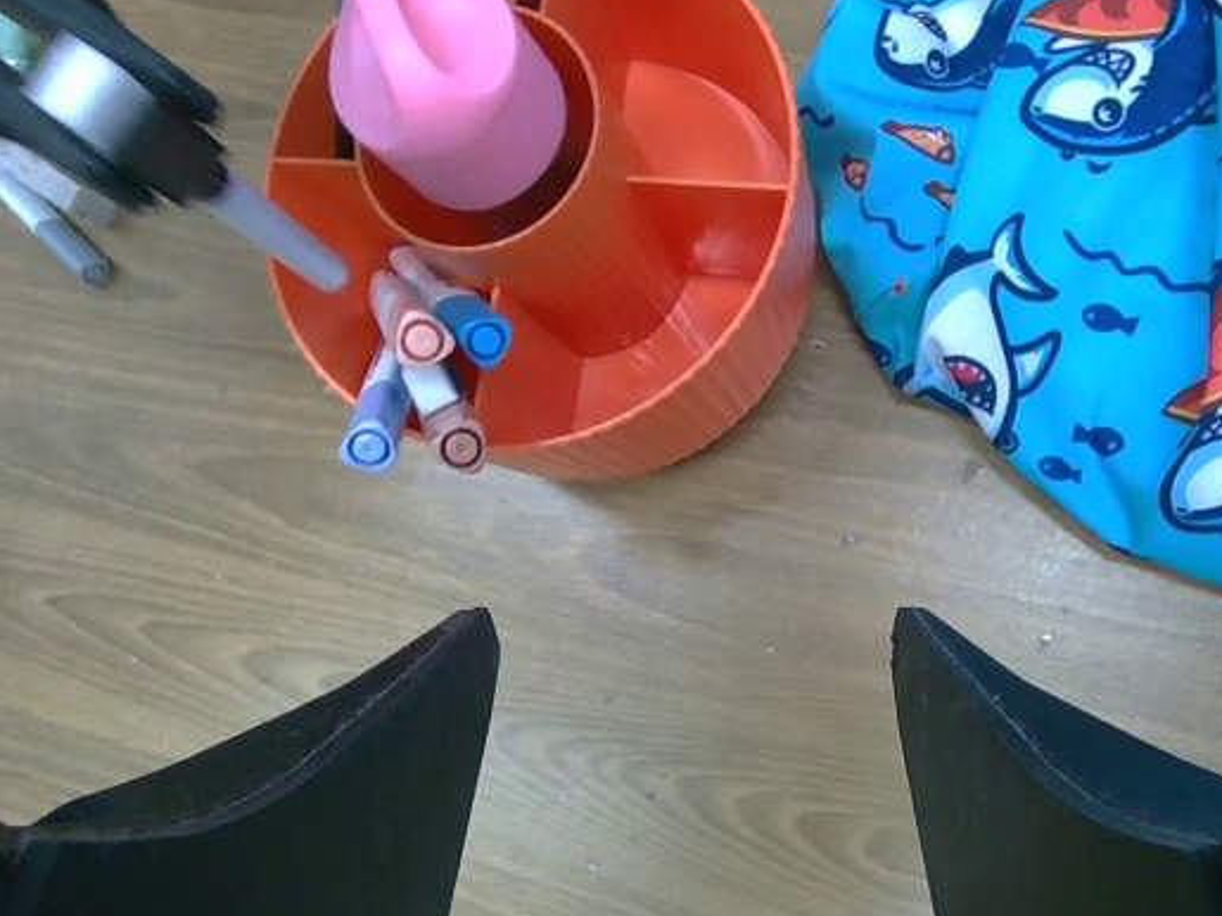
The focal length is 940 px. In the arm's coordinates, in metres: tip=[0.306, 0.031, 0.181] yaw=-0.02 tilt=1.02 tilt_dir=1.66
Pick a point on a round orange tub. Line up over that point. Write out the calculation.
Round orange tub: at (651, 266)
Going straight down, the gripper lands at: (802, 636)
Offset right in the image ≈ -0.034 m
Offset up in the image ≈ 0.105 m
Image right, in the arm's axes = (cos(yaw), sin(yaw)) = (cos(-0.02), sin(-0.02)) = (1.000, -0.020)
Image up, in the arm's axes = (-sin(yaw), cos(yaw)) = (0.020, 1.000)
Move = offset right × image right + offset up × image up = -0.034 × (1.000, -0.020) + 0.105 × (0.020, 1.000) = (-0.032, 0.106) m
Goal = tip + move = (0.306, 0.031) + (-0.032, 0.106) = (0.274, 0.137) m
Distance to move = √((-0.032)² + 0.106²) = 0.111 m
Lined up to begin with (within 0.02 m)? 0.111 ≥ 0.02, so no
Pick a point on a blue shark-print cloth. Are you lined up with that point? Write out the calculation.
Blue shark-print cloth: at (1152, 193)
Going straight down, the gripper lands at: (802, 636)
Offset right in the image ≈ 0.112 m
Offset up in the image ≈ 0.128 m
Image right, in the arm's axes = (cos(yaw), sin(yaw)) = (cos(-0.02), sin(-0.02)) = (1.000, -0.020)
Image up, in the arm's axes = (-sin(yaw), cos(yaw)) = (0.020, 1.000)
Move = offset right × image right + offset up × image up = 0.112 × (1.000, -0.020) + 0.128 × (0.020, 1.000) = (0.115, 0.126) m
Goal = tip + move = (0.306, 0.031) + (0.115, 0.126) = (0.421, 0.157) m
Distance to move = √(0.115² + 0.126²) = 0.171 m
Lined up (within 0.02 m)? 0.171 ≥ 0.02, so no
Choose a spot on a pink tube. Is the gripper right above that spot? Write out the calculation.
Pink tube: at (444, 86)
Going straight down, the gripper lands at: (802, 636)
Offset right in the image ≈ -0.050 m
Offset up in the image ≈ 0.106 m
Image right, in the arm's axes = (cos(yaw), sin(yaw)) = (cos(-0.02), sin(-0.02)) = (1.000, -0.020)
Image up, in the arm's axes = (-sin(yaw), cos(yaw)) = (0.020, 1.000)
Move = offset right × image right + offset up × image up = -0.050 × (1.000, -0.020) + 0.106 × (0.020, 1.000) = (-0.048, 0.107) m
Goal = tip + move = (0.306, 0.031) + (-0.048, 0.107) = (0.258, 0.138) m
Distance to move = √((-0.048)² + 0.107²) = 0.117 m
Lined up (within 0.02 m)? 0.117 ≥ 0.02, so no
